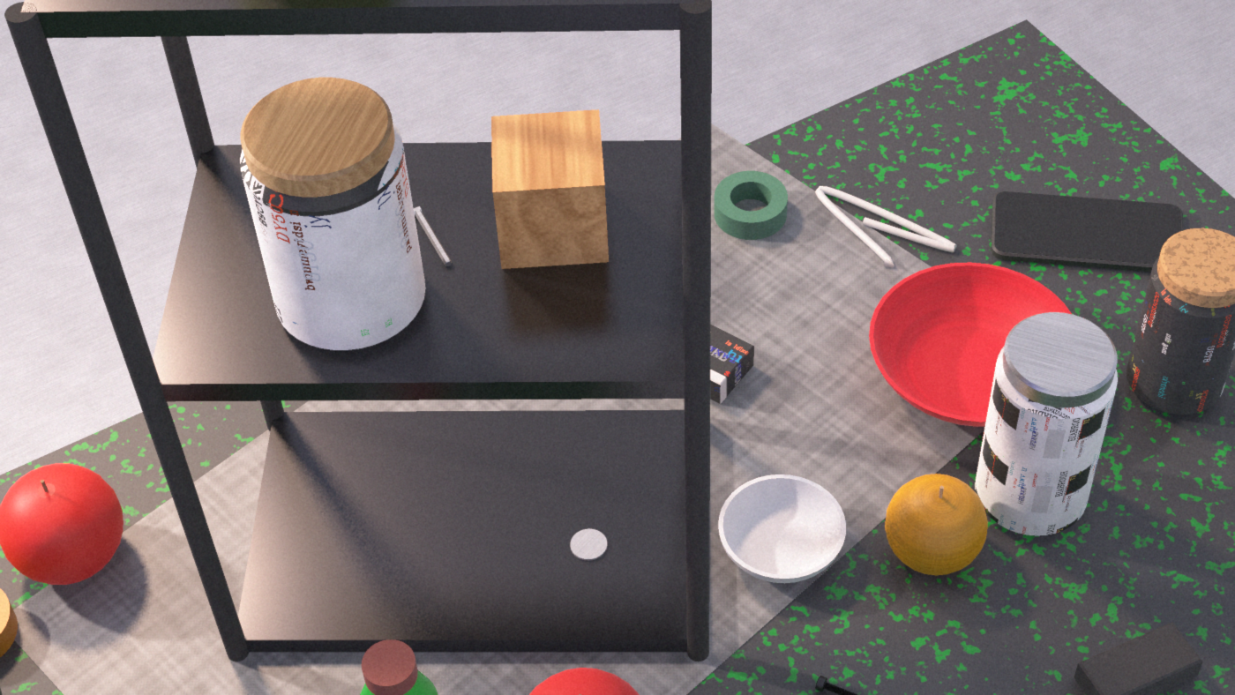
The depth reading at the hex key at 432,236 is 1.11 m.
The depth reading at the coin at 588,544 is 1.28 m.
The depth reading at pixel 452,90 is 2.86 m.
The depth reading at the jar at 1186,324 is 1.29 m.
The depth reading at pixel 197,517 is 1.14 m.
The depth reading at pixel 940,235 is 1.48 m.
